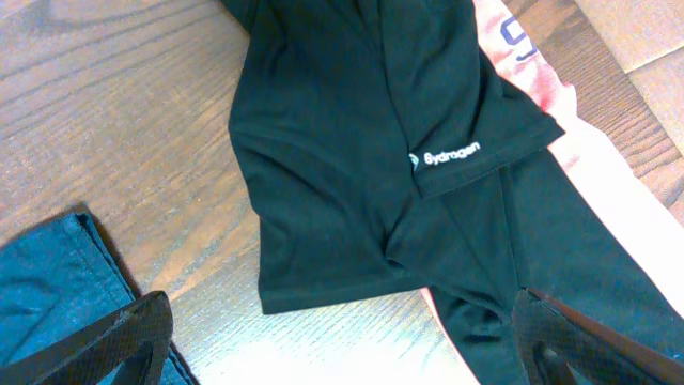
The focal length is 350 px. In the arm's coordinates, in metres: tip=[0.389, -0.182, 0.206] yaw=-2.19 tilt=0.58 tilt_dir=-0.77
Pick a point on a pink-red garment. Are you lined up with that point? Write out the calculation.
Pink-red garment: at (639, 222)
Spot straight below the gripper: (315, 265)
Error right in the picture ≈ 0.313 m
Error up in the picture ≈ 0.040 m
Picture right, in the arm's axes = (cos(yaw), sin(yaw)) = (cos(-2.19), sin(-2.19)) = (-0.580, -0.814)
Picture up, in the arm's axes = (-sin(yaw), cos(yaw)) = (0.814, -0.580)
Move = error right · picture right + error up · picture up = 0.313 · (-0.580, -0.814) + 0.040 · (0.814, -0.580) = (-0.149, -0.278) m
Goal = tip + move = (0.389, -0.182) + (-0.149, -0.278) = (0.240, -0.460) m
Length of the move = √((-0.149)² + (-0.278)²) = 0.315 m
Lined up (within 0.02 m)? 0.315 ≥ 0.02, so no
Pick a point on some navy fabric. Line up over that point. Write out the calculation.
Navy fabric: at (65, 287)
Spot straight below the gripper: (315, 265)
Error right in the picture ≈ -0.205 m
Error up in the picture ≈ -0.019 m
Picture right, in the arm's axes = (cos(yaw), sin(yaw)) = (cos(-2.19), sin(-2.19)) = (-0.580, -0.814)
Picture up, in the arm's axes = (-sin(yaw), cos(yaw)) = (0.814, -0.580)
Move = error right · picture right + error up · picture up = -0.205 · (-0.580, -0.814) + (-0.019) · (0.814, -0.580) = (0.103, 0.178) m
Goal = tip + move = (0.389, -0.182) + (0.103, 0.178) = (0.492, -0.004) m
Length of the move = √(0.103² + 0.178²) = 0.206 m
Lined up before the move (within 0.02 m)? 0.206 ≥ 0.02, so no
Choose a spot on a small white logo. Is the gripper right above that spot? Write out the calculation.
Small white logo: at (433, 159)
Spot straight below the gripper: (315, 265)
Error right in the picture ≈ 0.099 m
Error up in the picture ≈ 0.092 m
Picture right, in the arm's axes = (cos(yaw), sin(yaw)) = (cos(-2.19), sin(-2.19)) = (-0.580, -0.814)
Picture up, in the arm's axes = (-sin(yaw), cos(yaw)) = (0.814, -0.580)
Move = error right · picture right + error up · picture up = 0.099 · (-0.580, -0.814) + 0.092 · (0.814, -0.580) = (0.017, -0.134) m
Goal = tip + move = (0.389, -0.182) + (0.017, -0.134) = (0.406, -0.316) m
Length of the move = √(0.017² + (-0.134)²) = 0.135 m
Lined up (within 0.02 m)? 0.135 ≥ 0.02, so no
